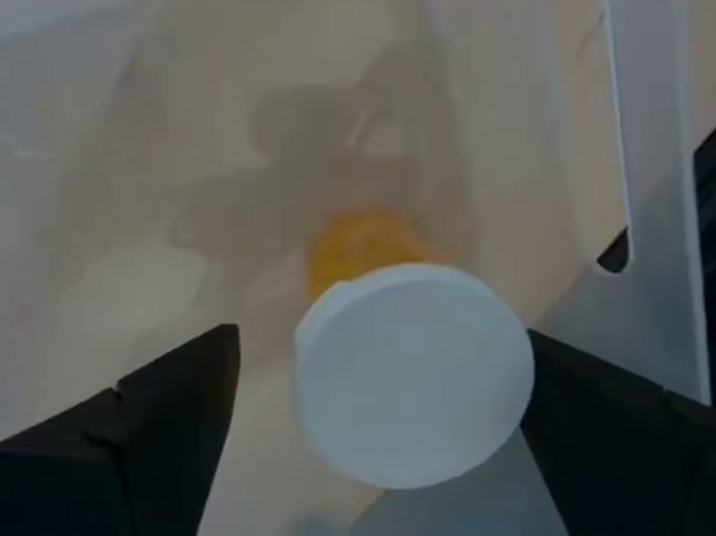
Tell me how wide the white cap seen at (416, 357) is. (in cm)
=> Approximately 4.4 cm
What is the depth value of the white cap seen at (416, 357) in cm?
=> Approximately 9.0 cm
